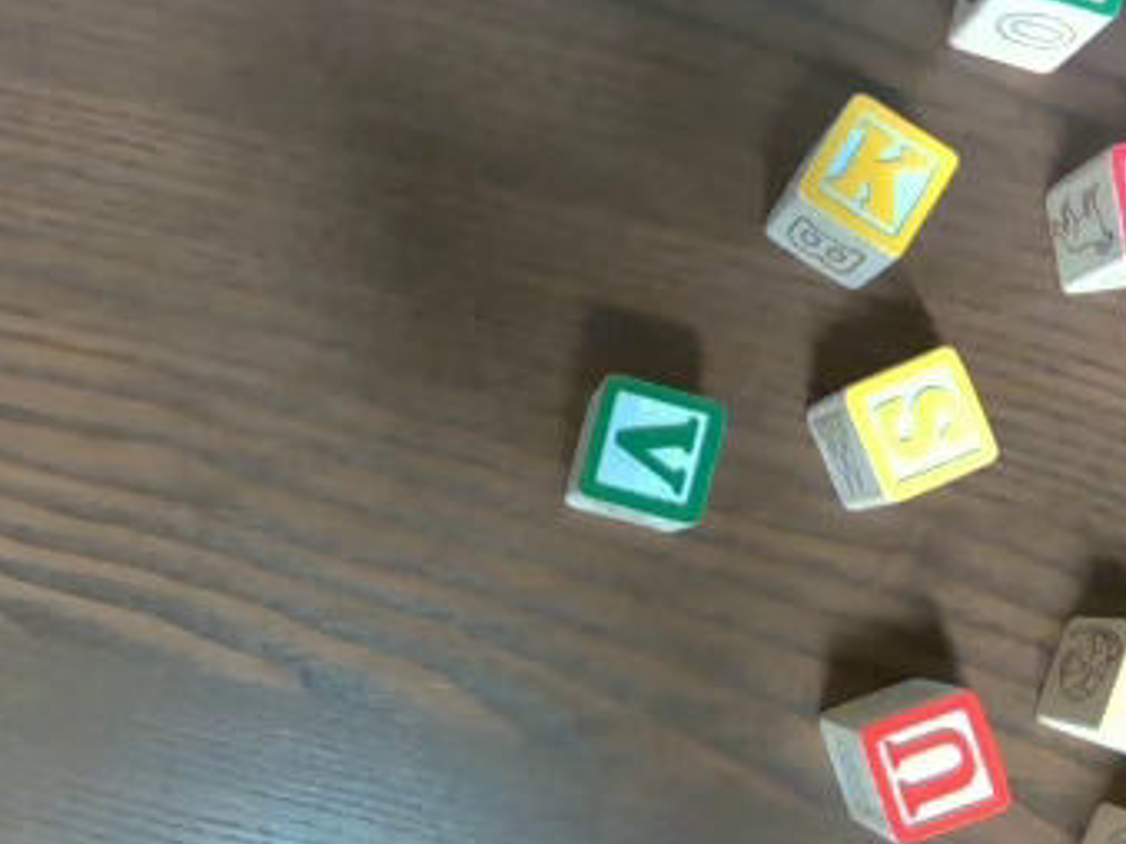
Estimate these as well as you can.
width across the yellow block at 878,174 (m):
0.031
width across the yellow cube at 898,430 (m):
0.039
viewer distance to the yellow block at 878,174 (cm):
26.0
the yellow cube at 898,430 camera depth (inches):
10.2
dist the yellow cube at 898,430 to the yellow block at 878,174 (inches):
2.5
